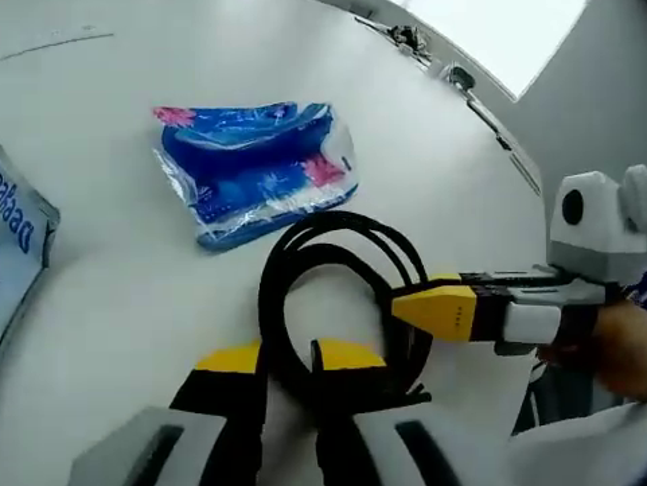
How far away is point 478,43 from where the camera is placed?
1.455 m

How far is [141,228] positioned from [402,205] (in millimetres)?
205

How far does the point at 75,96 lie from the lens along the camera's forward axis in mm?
135

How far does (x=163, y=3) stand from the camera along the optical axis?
293 mm

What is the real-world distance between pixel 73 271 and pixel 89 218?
0.102 feet

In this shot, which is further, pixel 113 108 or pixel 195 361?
pixel 113 108

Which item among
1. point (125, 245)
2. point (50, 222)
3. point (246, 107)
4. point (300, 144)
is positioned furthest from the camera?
point (246, 107)

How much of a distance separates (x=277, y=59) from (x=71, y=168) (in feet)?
0.940

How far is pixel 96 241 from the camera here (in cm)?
10.7

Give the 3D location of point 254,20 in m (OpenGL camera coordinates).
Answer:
(-0.111, 0.390, -0.378)

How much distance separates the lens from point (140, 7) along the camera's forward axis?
0.839 ft

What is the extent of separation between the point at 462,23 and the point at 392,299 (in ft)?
7.551

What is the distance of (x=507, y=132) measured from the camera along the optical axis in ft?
3.635

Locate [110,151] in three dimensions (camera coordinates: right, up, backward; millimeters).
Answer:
(-132, 55, -134)

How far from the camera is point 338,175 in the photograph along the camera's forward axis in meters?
0.215

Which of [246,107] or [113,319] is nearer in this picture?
[113,319]

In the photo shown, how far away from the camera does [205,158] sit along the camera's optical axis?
0.456 ft

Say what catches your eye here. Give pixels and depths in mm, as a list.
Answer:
- white desk [120, 72]: 170 mm
